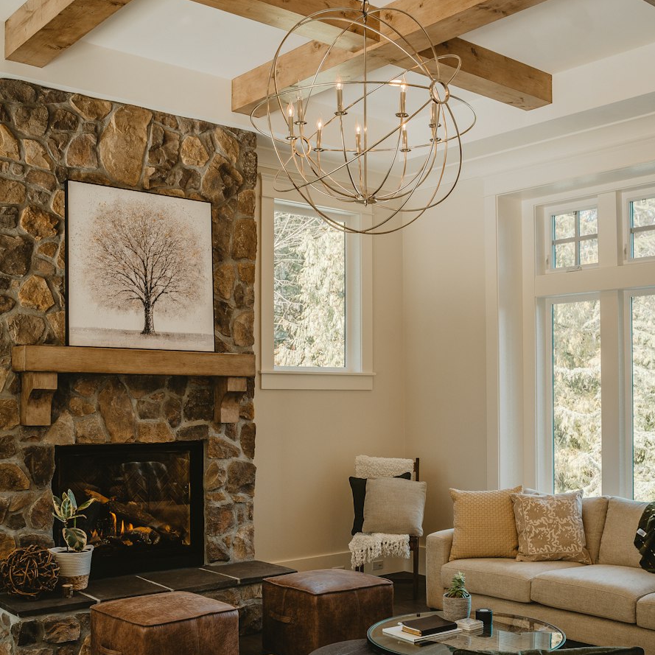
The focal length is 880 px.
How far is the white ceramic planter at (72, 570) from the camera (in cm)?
446.5
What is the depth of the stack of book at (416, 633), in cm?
349.0
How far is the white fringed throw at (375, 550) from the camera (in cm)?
564.5
